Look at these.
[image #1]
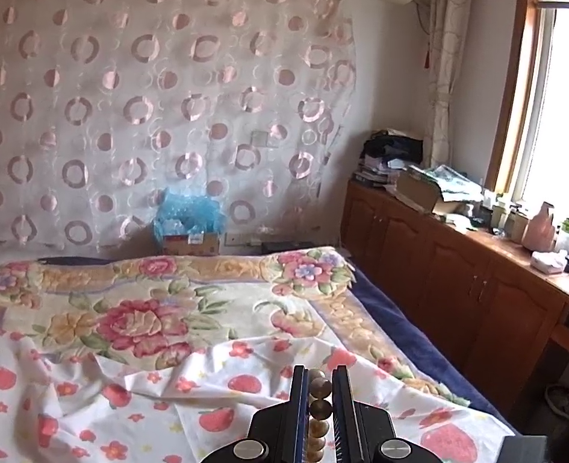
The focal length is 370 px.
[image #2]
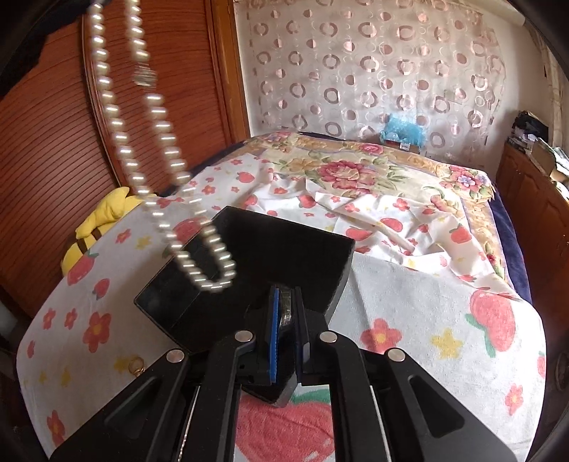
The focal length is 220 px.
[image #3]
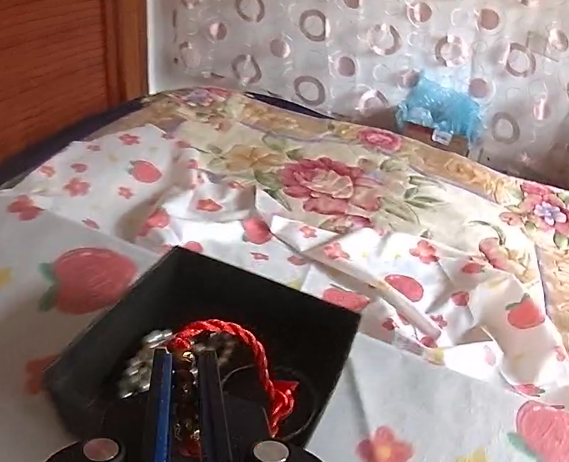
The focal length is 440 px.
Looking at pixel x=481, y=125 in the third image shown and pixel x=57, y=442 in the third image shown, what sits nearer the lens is pixel x=57, y=442 in the third image shown.
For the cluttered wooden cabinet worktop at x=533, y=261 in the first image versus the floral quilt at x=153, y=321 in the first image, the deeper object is the cluttered wooden cabinet worktop.
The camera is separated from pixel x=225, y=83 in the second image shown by 0.98 m.
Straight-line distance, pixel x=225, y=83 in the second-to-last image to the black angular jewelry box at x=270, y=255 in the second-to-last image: 1.23 m.
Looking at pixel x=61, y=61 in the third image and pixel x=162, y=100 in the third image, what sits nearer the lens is pixel x=61, y=61 in the third image.
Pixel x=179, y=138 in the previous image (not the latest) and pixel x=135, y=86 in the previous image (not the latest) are 0.37 m apart.
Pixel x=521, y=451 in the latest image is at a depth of 0.24 m.
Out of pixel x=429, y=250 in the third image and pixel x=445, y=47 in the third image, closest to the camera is pixel x=429, y=250 in the third image.
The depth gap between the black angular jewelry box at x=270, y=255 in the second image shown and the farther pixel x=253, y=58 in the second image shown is 1.33 m.
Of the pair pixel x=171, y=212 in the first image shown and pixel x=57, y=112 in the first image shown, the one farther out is pixel x=171, y=212 in the first image shown.
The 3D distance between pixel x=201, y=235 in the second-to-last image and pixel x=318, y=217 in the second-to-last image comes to 0.54 m.
